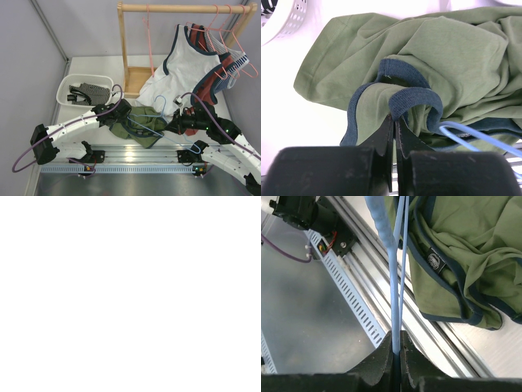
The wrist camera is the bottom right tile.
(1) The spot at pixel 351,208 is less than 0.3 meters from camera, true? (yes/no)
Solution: No
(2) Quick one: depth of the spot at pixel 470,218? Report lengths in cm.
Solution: 28.0 centimeters, roughly.
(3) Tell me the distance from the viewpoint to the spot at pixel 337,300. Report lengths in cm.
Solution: About 50.8 centimeters from the camera.
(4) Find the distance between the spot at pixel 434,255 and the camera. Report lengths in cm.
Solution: It's about 33.1 centimeters away.
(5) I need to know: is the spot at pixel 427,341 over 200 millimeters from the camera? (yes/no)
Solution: Yes
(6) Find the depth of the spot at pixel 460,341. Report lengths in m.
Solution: Depth: 0.337 meters.
